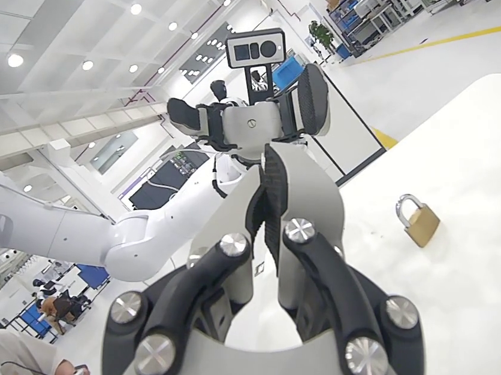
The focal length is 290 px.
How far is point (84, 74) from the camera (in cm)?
474.9
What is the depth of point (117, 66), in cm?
532.1
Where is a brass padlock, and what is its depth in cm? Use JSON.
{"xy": [422, 223], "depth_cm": 34.4}
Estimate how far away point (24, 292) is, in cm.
428.4
